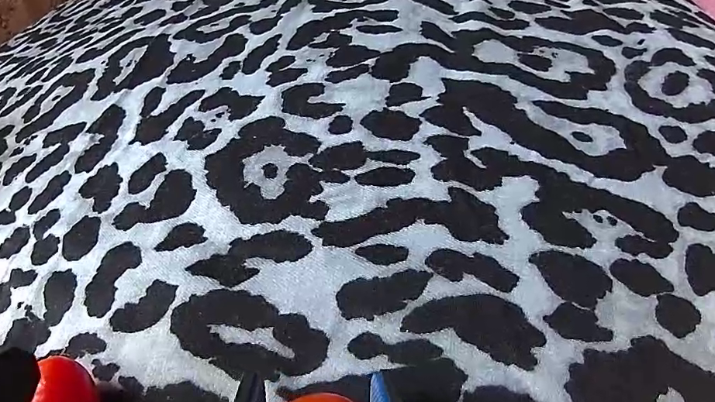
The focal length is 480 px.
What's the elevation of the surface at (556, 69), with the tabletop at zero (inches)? 0.0
